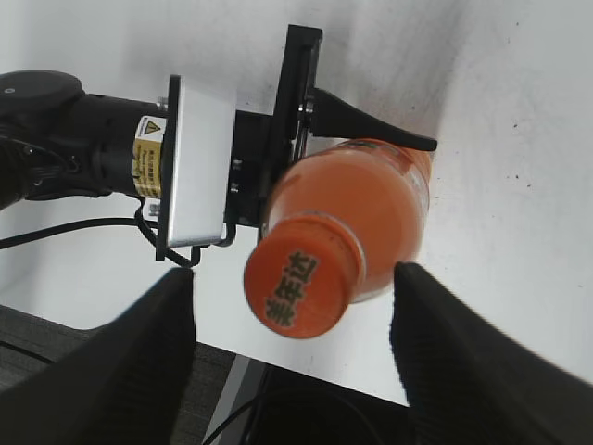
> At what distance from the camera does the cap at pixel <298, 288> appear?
117 mm
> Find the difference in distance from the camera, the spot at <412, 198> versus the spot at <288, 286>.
52 mm
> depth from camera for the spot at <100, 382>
70 mm
